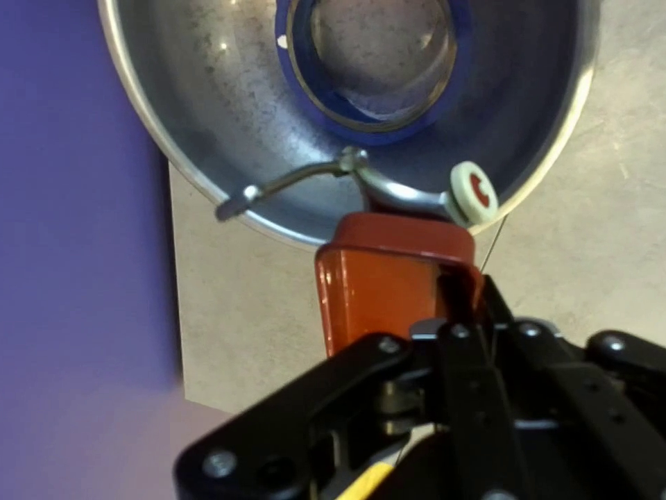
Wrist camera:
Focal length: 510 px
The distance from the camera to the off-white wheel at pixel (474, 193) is 15.9 cm.
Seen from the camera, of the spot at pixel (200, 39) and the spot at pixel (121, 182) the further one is the spot at pixel (121, 182).
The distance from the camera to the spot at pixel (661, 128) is 25.2 cm.
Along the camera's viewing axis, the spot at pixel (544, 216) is 30.2 cm out.
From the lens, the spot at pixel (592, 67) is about 18.0 cm away.
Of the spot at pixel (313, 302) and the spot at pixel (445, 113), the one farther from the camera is the spot at pixel (313, 302).
